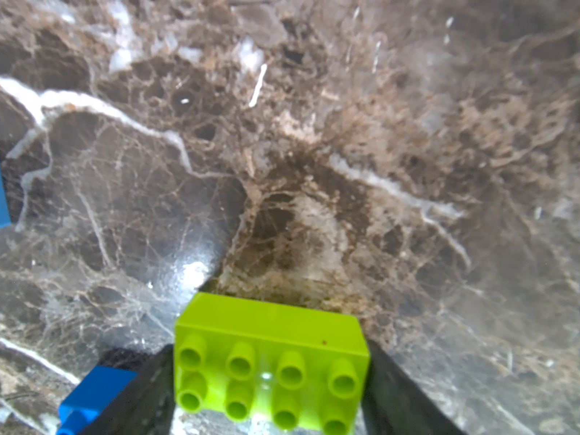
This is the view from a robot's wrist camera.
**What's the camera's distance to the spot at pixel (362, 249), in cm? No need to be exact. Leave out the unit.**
9

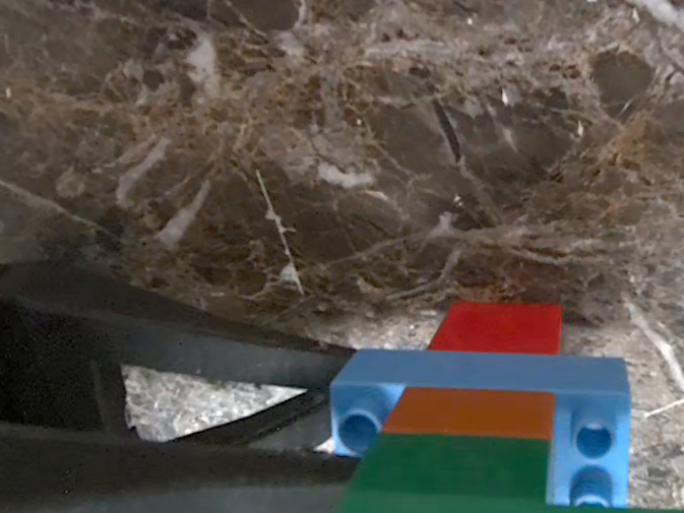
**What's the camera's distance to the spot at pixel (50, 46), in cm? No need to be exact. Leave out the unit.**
22

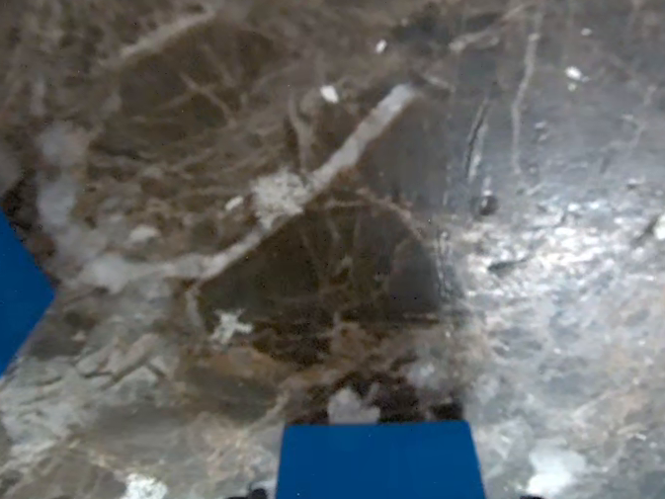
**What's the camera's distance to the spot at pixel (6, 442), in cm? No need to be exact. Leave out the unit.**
12

